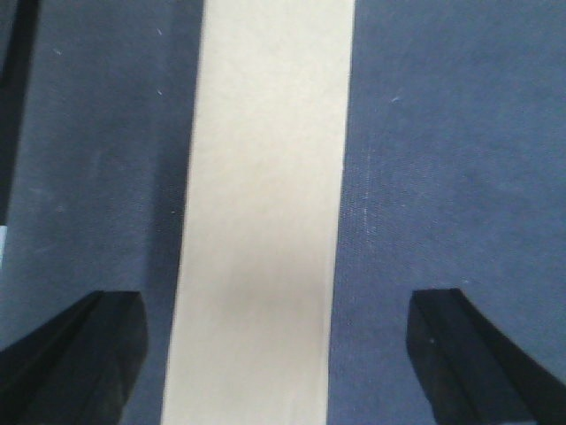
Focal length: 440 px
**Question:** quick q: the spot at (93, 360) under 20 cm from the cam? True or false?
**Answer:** True.

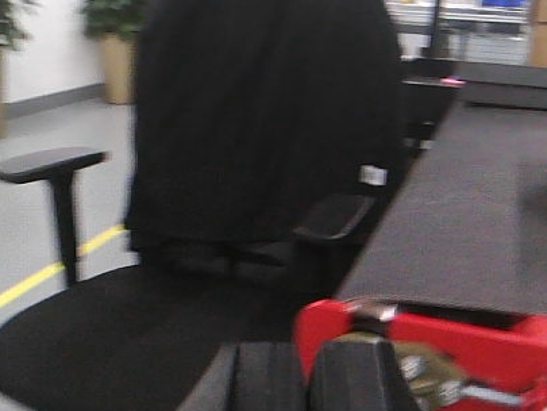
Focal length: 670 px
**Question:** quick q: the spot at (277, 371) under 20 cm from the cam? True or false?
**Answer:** True.

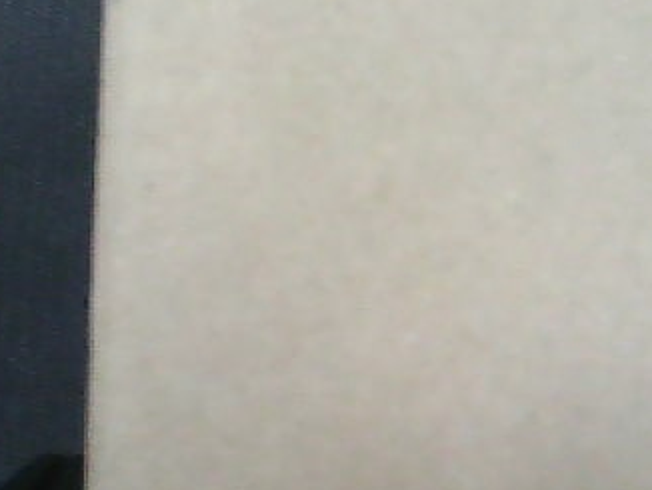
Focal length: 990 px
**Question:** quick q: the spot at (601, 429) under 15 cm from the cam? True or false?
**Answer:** True.

